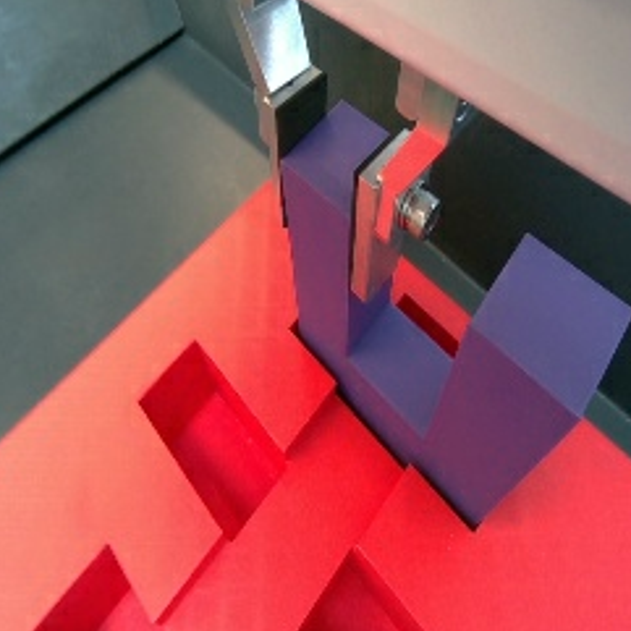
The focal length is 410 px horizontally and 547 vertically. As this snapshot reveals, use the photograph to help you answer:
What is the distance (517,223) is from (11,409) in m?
0.312

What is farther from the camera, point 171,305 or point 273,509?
point 171,305

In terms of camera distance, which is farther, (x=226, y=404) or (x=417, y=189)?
(x=226, y=404)

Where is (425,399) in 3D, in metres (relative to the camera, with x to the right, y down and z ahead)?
(0.046, 0.027, 0.173)

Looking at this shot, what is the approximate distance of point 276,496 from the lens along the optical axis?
17.5 cm

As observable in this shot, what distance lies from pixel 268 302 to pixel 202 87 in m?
0.225

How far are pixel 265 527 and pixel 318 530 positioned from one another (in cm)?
2.2

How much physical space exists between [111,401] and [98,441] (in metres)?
0.014

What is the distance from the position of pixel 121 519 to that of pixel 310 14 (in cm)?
26.6

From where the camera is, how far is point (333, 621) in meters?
0.188

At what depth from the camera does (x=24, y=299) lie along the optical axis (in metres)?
0.273

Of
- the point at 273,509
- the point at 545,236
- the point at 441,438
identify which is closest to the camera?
the point at 441,438

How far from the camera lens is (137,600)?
190 millimetres

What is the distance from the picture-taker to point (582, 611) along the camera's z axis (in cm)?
14.8

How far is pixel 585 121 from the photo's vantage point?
0.200 feet

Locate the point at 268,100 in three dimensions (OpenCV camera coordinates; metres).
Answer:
(-0.015, -0.051, 0.130)

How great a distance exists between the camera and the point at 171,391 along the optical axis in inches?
7.94

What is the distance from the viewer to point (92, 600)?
17.1 cm

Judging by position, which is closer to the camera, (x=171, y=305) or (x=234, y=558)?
(x=234, y=558)

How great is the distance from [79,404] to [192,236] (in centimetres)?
13.1

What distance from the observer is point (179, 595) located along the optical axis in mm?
155

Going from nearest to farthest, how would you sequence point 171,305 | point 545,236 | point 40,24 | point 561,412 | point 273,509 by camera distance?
point 561,412, point 273,509, point 171,305, point 545,236, point 40,24

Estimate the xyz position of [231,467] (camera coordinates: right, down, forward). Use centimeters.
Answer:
(-4.5, 6.1, 21.8)
